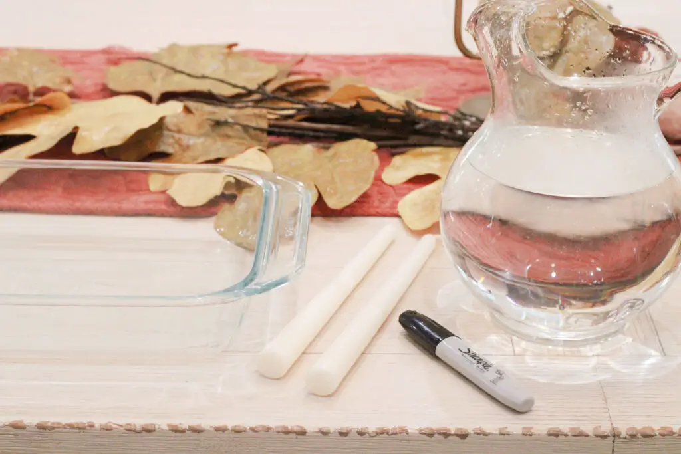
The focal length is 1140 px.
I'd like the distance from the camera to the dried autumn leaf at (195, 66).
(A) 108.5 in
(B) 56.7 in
(B) 56.7 in

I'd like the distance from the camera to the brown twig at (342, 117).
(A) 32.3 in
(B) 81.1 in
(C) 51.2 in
(C) 51.2 in

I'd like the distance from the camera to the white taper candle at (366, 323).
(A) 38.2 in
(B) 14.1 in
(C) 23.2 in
(A) 38.2 in

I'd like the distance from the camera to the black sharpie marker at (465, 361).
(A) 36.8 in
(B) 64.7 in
(A) 36.8 in

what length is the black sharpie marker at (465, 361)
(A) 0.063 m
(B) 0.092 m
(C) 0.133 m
(C) 0.133 m

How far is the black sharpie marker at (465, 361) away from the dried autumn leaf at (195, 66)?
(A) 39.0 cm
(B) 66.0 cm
(B) 66.0 cm

